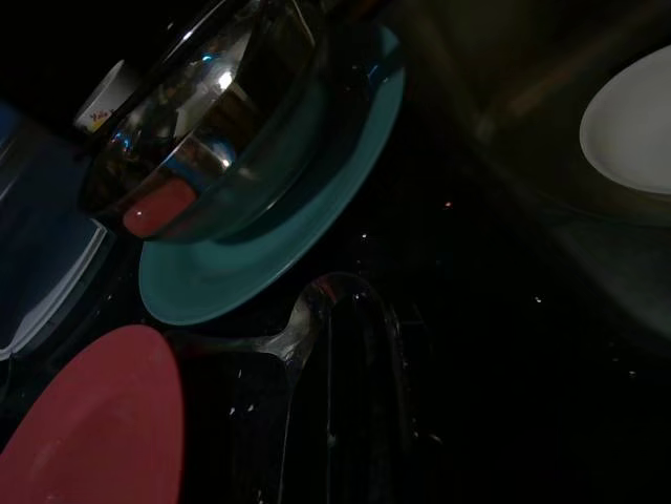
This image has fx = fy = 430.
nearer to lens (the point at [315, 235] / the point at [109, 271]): the point at [315, 235]
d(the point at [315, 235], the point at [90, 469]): 184 millimetres
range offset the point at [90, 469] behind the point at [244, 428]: 51 millimetres
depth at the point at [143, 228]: 214 millimetres
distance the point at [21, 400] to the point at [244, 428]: 297 millimetres
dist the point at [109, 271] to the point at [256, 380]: 302 millimetres
